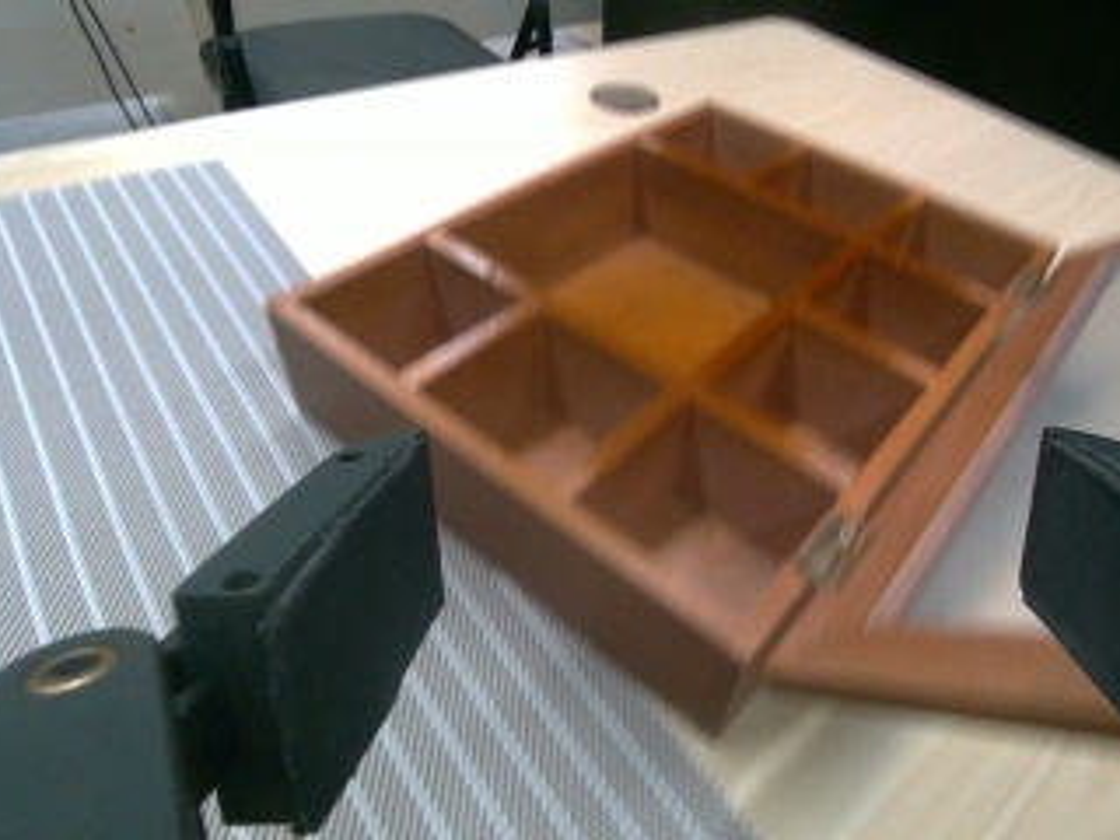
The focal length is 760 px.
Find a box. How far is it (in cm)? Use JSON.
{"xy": [677, 502], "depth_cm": 26.7}
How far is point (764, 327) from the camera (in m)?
0.273
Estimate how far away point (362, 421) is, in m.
0.252
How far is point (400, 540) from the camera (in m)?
0.087
